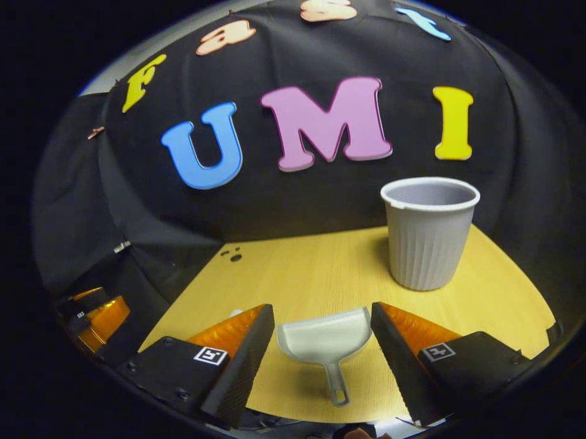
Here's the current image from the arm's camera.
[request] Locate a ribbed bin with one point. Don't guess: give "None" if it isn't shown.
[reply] [430, 234]
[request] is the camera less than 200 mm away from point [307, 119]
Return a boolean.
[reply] False
